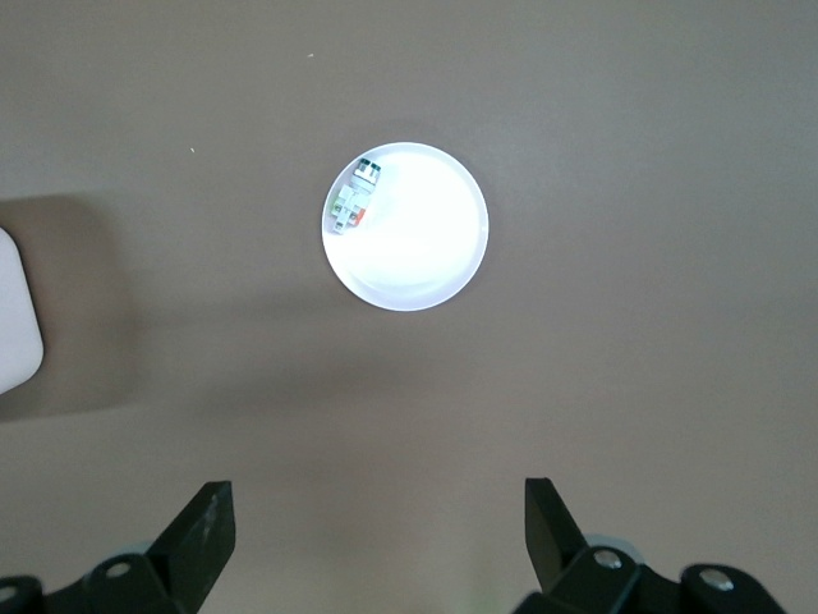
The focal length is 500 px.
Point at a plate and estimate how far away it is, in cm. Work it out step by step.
Location: (413, 252)
Endpoints: (405, 142), (405, 310)
Size in pixels = 310 − 142 = 168 px
True size ≈ 18.6 cm
Distance = focal length × true size / size in pixels = 500 × 18.6 / 168 = 55.4 cm
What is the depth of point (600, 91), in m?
0.541
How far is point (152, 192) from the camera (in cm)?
55.8
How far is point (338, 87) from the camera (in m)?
0.539
